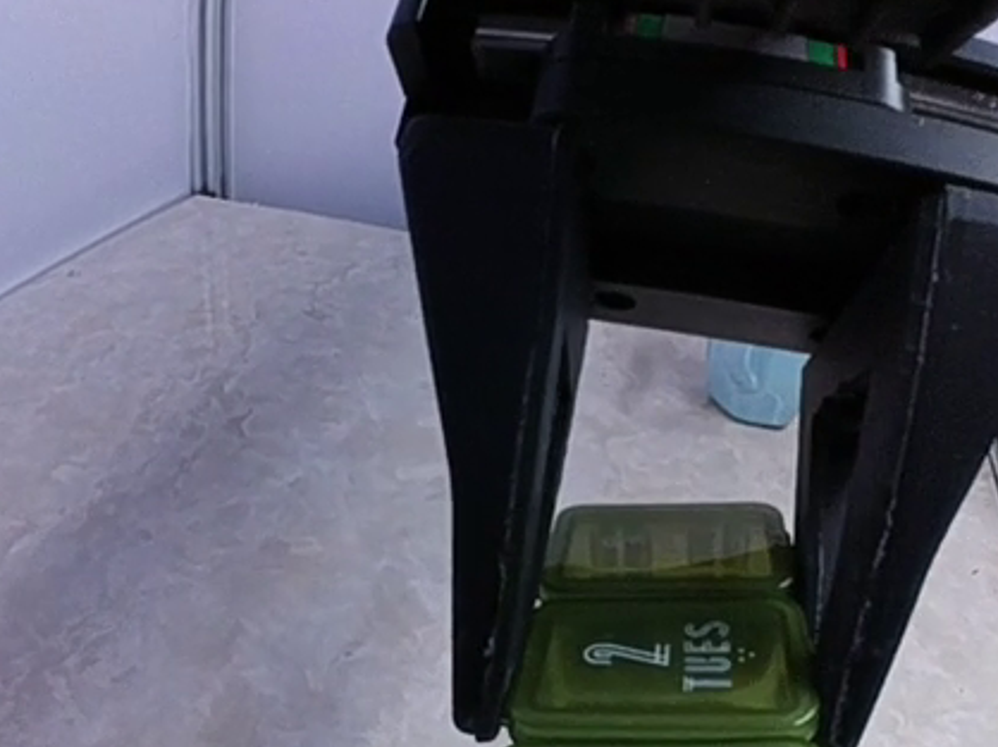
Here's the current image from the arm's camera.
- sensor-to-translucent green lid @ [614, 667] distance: 10 cm
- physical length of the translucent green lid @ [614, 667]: 4 cm
